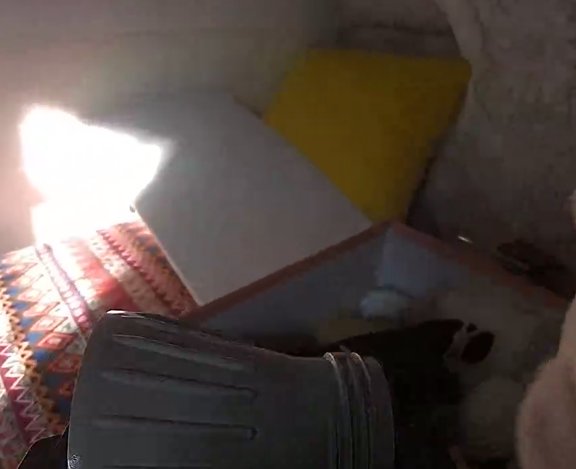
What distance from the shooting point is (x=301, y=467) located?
0.265 ft

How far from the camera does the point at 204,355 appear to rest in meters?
0.089

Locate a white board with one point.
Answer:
(244, 205)

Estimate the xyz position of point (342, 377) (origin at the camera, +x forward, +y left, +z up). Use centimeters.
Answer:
(9.5, -1.3, -3.3)

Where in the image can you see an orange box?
[385,267]

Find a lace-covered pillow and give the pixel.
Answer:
[565, 56]

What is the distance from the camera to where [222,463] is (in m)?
0.077

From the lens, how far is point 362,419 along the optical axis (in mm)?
89

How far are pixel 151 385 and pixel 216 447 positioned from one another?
0.061 feet

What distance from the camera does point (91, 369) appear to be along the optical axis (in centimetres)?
7.9

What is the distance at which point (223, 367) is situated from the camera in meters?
0.089

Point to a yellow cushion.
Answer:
(365, 118)

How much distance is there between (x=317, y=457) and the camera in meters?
0.083

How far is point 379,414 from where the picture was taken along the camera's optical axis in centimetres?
9.0

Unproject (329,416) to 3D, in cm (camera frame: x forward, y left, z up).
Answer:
(8.8, -1.0, -4.0)

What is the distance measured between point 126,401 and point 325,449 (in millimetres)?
44
